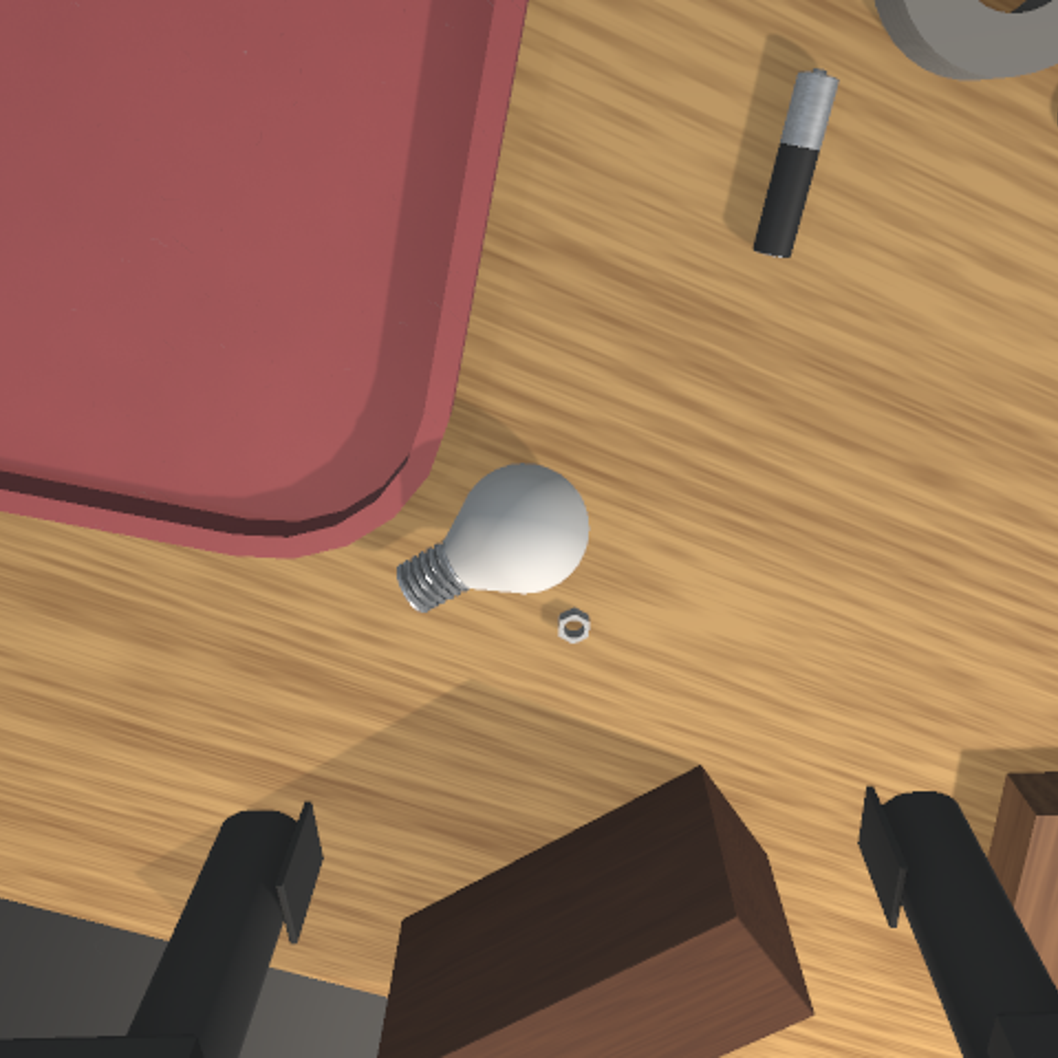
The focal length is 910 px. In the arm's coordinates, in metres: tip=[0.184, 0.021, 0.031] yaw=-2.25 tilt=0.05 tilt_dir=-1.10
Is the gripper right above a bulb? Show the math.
Bulb: at (503, 538)
Spot straight below the gripper: (571, 511)
Gap right in the image ≈ -0.019 m
Gap up in the image ≈ -0.004 m
Image right, in the arm's axes = (cos(yaw), sin(yaw)) = (cos(-2.25), sin(-2.25)) = (-0.628, -0.778)
Image up, in the arm's axes = (-sin(yaw), cos(yaw)) = (0.778, -0.628)
Move = gap right × image right + gap up × image up = -0.019 × (-0.628, -0.778) + (-0.004) × (0.778, -0.628) = (0.009, 0.017) m
New position = tip + move = (0.184, 0.021) + (0.009, 0.017) = (0.193, 0.038) m
Length of the move = √(0.009² + 0.017²) = 0.019 m
Lined up (within 0.02 m)? 0.019 < 0.02, so yes
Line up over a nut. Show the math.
Nut: at (574, 633)
Spot straight below the gripper: (571, 511)
Gap right in the image ≈ 0.000 m
Gap up in the image ≈ -0.054 m
Image right, in the arm's axes = (cos(yaw), sin(yaw)) = (cos(-2.25), sin(-2.25)) = (-0.628, -0.778)
Image up, in the arm's axes = (-sin(yaw), cos(yaw)) = (0.778, -0.628)
Move = gap right × image right + gap up × image up = 0.000 × (-0.628, -0.778) + (-0.054) × (0.778, -0.628) = (-0.042, 0.034) m
New position = tip + move = (0.184, 0.021) + (-0.042, 0.034) = (0.142, 0.055) m
Length of the move = √((-0.042)² + 0.034²) = 0.054 m
Lined up before the move (within 0.02 m)? 0.054 ≥ 0.02, so no
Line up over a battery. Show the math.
Battery: at (794, 162)
Spot straight below the gripper: (571, 511)
Gap right in the image ≈ 0.060 m
Gap up in the image ≈ 0.087 m
Image right, in the arm's axes = (cos(yaw), sin(yaw)) = (cos(-2.25), sin(-2.25)) = (-0.628, -0.778)
Image up, in the arm's axes = (-sin(yaw), cos(yaw)) = (0.778, -0.628)
Move = gap right × image right + gap up × image up = 0.060 × (-0.628, -0.778) + 0.087 × (0.778, -0.628) = (0.030, -0.101) m
New position = tip + move = (0.184, 0.021) + (0.030, -0.101) = (0.214, -0.080) m
Length of the move = √(0.030² + (-0.101)²) = 0.105 m
Lined up before the move (within 0.02 m)? 0.105 ≥ 0.02, so no
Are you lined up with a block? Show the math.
Block: at (607, 944)
Spot straight below the gripper: (571, 511)
Gap right in the image ≈ 0.007 m
Gap up in the image ≈ -0.133 m
Image right, in the arm's axes = (cos(yaw), sin(yaw)) = (cos(-2.25), sin(-2.25)) = (-0.628, -0.778)
Image up, in the arm's axes = (-sin(yaw), cos(yaw)) = (0.778, -0.628)
Move = gap right × image right + gap up × image up = 0.007 × (-0.628, -0.778) + (-0.133) × (0.778, -0.628) = (-0.108, 0.078) m
New position = tip + move = (0.184, 0.021) + (-0.108, 0.078) = (0.076, 0.099) m
Length of the move = √((-0.108)² + 0.078²) = 0.133 m
Lined up (within 0.02 m)? 0.133 ≥ 0.02, so no
